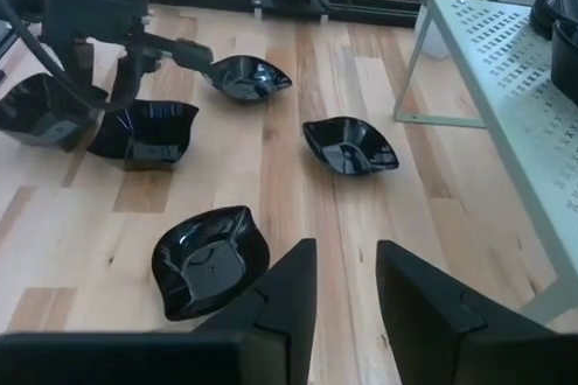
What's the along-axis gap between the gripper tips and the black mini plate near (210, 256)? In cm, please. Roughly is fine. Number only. 17
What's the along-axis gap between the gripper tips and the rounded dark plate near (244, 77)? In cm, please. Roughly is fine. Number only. 39
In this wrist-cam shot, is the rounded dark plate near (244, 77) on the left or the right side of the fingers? left
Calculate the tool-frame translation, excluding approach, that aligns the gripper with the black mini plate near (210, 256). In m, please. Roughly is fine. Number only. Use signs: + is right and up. (-0.09, -0.10)
